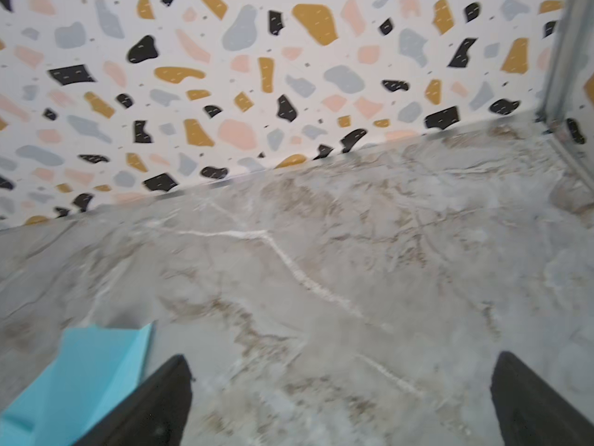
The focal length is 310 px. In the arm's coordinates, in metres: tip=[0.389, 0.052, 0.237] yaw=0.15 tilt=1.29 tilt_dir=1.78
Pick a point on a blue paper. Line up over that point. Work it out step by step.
Blue paper: at (92, 377)
Spot straight below the gripper: below the picture
Offset right in the picture ≈ -0.305 m
Offset up in the picture ≈ 0.084 m
Picture right, in the arm's axes = (cos(yaw), sin(yaw)) = (cos(0.15), sin(0.15)) = (0.989, 0.149)
Picture up, in the arm's axes = (-sin(yaw), cos(yaw)) = (-0.149, 0.989)
Move = offset right × picture right + offset up × picture up = -0.305 × (0.989, 0.149) + 0.084 × (-0.149, 0.989) = (-0.314, 0.038) m
New position = tip + move = (0.389, 0.052) + (-0.314, 0.038) = (0.075, 0.090) m
Length of the move = √((-0.314)² + 0.038²) = 0.316 m
Lined up before the move (within 0.02 m)? 0.316 ≥ 0.02, so no
